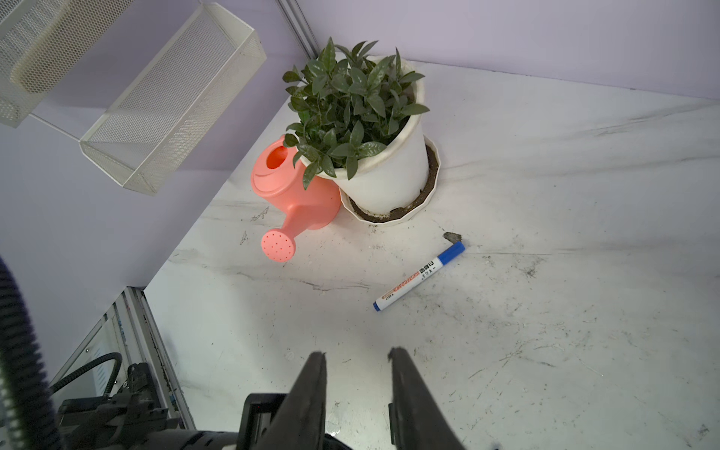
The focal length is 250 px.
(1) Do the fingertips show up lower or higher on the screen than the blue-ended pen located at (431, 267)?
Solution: Lower.
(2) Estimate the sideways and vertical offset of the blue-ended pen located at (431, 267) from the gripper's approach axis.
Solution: 9.4 cm right, then 10.6 cm down.
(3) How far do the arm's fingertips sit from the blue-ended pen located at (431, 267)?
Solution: 24.5 cm.
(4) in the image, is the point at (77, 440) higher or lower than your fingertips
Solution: Lower.
